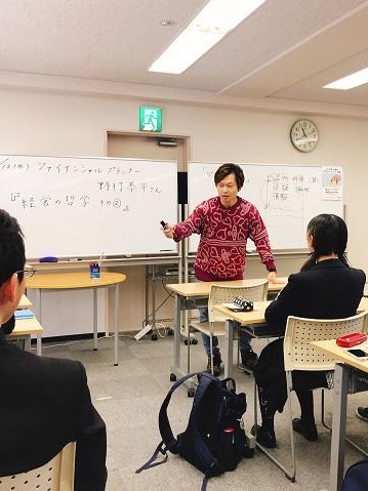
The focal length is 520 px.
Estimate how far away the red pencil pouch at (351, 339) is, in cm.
213.9
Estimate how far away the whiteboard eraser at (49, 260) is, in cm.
459.8
